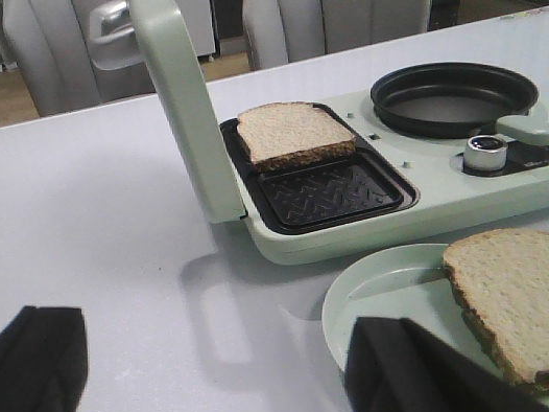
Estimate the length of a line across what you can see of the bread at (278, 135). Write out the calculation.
True size: about 10.6 cm
Edges: (241, 141), (342, 126)
Size in pixels = sqrt((342 - 241)^2 + (141 - 126)^2) = 102 px
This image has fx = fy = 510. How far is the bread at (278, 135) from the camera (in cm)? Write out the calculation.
Distance = focal length * true size / size in pixels = 510 * 10.6 / 102 = 53.0 cm
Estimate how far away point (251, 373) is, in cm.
38.9
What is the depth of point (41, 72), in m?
1.52
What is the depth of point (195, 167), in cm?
36.5
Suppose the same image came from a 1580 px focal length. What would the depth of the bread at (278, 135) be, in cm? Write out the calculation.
Distance = focal length * true size / size in pixels = 1580 * 10.6 / 102 = 164.2 cm
